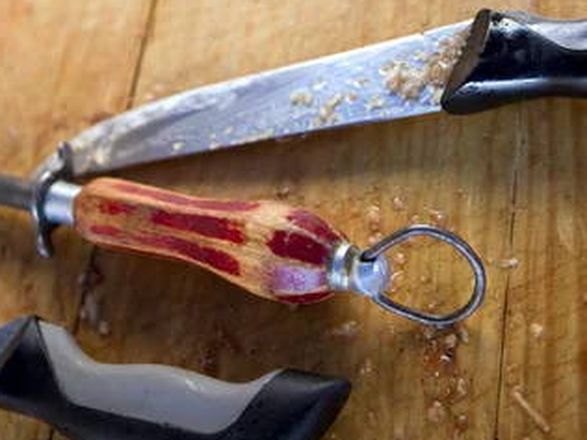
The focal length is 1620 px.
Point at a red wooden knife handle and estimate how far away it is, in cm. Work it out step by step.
Location: (216, 236)
Edges: (75, 203), (329, 264)
Size in pixels = sqrt((329 - 75)**2 + (264 - 203)**2) = 261 px
True size ~ 10.5 cm
Depth = focal length * true size / size in pixels = 1620 * 10.5 / 261 = 65.2 cm
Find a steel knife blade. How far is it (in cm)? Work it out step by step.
Location: (281, 103)
Edges: (47, 162), (459, 54)
Size in pixels = sqrt((459 - 47)**2 + (162 - 54)**2) = 426 px
True size ~ 18.3 cm
Depth = focal length * true size / size in pixels = 1620 * 18.3 / 426 = 69.6 cm
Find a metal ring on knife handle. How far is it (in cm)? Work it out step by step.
Location: (452, 242)
Edges: (376, 244), (480, 303)
Size in pixels = sqrt((480 - 376)**2 + (303 - 244)**2) = 120 px
True size ~ 4.6 cm
Depth = focal length * true size / size in pixels = 1620 * 4.6 / 120 = 62.1 cm
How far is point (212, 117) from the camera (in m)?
0.712
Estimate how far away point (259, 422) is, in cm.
61.4
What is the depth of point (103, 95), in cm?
77.8
